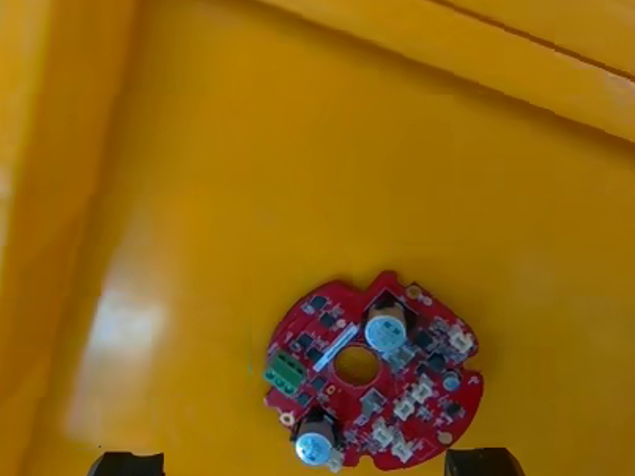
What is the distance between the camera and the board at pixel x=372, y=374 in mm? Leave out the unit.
269
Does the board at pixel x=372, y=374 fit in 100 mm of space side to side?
yes
